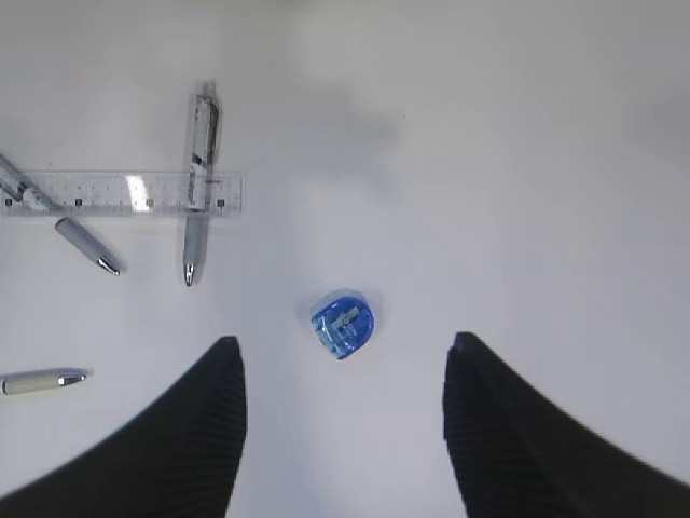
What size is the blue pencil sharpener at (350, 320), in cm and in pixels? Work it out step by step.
Real size ≈ 3.9 cm
Edges: (320, 338), (370, 310)
Size in the image = sqrt((370 - 320)^2 + (338 - 310)^2) = 57 px
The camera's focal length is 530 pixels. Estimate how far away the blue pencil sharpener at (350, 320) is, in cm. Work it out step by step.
Distance = focal length * real size / size in the image = 530 * 3.9 / 57 = 36.3 cm
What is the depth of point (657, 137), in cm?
37.9
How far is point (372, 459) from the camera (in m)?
0.372
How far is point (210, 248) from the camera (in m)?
0.383
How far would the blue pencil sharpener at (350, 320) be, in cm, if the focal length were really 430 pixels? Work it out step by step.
Distance = focal length * real size / size in the image = 430 * 3.9 / 57 = 29.4 cm
